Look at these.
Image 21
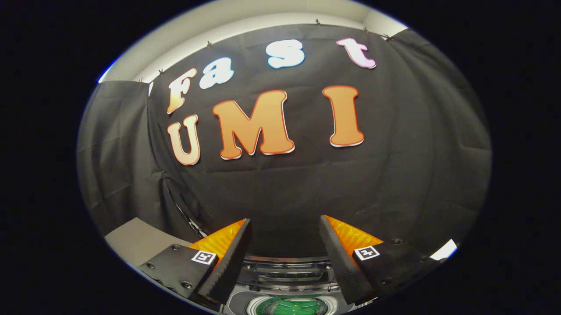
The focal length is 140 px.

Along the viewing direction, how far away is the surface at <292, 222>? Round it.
Roughly 30in.
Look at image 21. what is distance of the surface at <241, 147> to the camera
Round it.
Roughly 29in.
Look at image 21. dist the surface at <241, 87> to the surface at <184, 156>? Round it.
Roughly 25in.
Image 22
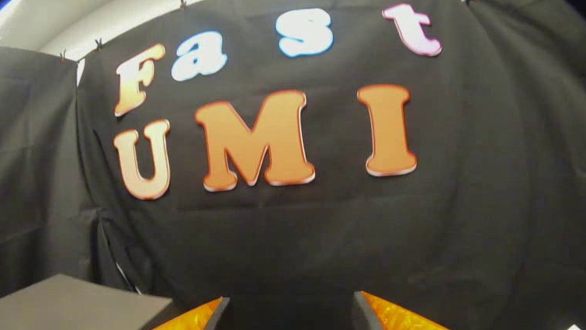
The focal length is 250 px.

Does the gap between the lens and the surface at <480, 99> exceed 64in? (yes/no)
No.
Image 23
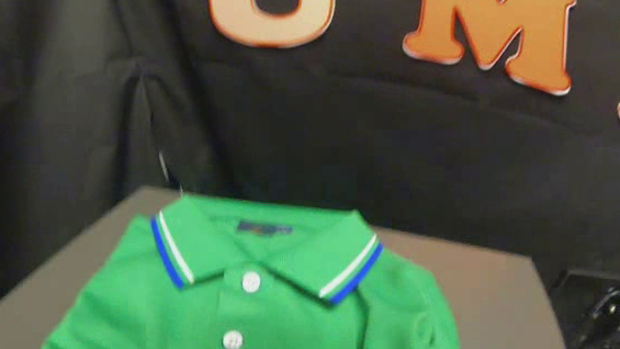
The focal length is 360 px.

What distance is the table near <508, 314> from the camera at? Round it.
Roughly 10in.
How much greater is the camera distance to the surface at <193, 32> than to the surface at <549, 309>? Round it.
Roughly 25in.
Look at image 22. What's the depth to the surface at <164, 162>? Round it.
Roughly 37in.
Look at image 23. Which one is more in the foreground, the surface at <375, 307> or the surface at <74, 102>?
The surface at <375, 307>.
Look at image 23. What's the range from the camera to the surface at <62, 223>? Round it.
Roughly 30in.
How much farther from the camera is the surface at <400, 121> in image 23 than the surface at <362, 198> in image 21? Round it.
7in.
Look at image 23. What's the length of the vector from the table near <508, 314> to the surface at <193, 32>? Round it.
Roughly 38in.
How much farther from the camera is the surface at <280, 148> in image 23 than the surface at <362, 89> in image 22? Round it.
5in.
